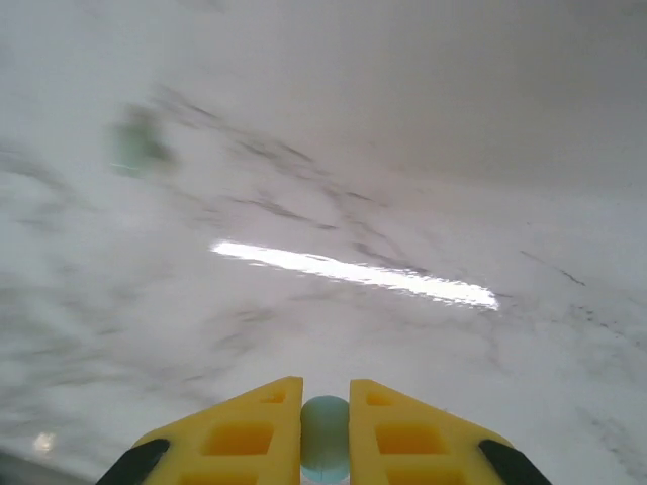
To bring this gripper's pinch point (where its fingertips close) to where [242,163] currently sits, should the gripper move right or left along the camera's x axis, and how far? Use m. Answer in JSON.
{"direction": "left", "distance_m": 0.032}

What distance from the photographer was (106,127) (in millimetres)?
165

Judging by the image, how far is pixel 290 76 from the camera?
13.8 cm

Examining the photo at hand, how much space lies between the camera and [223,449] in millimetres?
72

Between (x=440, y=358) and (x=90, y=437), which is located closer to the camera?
(x=440, y=358)

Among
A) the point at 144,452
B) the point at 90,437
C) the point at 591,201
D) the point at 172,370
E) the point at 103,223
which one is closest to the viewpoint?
the point at 144,452

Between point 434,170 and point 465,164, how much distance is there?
1.0 cm

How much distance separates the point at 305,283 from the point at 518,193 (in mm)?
88

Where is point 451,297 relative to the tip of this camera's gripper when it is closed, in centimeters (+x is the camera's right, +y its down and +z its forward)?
(4.9, -1.5, 6.2)

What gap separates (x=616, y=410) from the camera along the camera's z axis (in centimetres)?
15.5

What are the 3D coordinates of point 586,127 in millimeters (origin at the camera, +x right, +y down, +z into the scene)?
(81, -36, 121)

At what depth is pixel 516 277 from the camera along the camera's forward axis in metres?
0.145

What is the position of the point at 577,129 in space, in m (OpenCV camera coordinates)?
(0.078, -0.036, 0.122)

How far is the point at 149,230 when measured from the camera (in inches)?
7.10

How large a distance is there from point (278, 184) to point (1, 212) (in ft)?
0.501

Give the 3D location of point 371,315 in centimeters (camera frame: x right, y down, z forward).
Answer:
(2.0, 2.9, 16.7)

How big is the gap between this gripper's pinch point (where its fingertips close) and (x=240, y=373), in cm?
11.9

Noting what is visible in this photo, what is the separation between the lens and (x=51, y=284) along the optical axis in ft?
0.694

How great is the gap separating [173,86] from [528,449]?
210mm

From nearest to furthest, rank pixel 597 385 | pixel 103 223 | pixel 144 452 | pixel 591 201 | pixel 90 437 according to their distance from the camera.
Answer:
1. pixel 144 452
2. pixel 591 201
3. pixel 597 385
4. pixel 103 223
5. pixel 90 437

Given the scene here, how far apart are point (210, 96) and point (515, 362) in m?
0.157

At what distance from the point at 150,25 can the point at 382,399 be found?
5.84 inches

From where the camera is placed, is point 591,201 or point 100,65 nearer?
point 591,201

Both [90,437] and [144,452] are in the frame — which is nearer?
[144,452]

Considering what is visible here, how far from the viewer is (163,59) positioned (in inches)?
5.80

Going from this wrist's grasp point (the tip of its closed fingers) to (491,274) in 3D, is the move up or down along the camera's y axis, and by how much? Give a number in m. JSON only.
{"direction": "up", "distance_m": 0.025}

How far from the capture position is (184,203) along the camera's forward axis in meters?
0.170
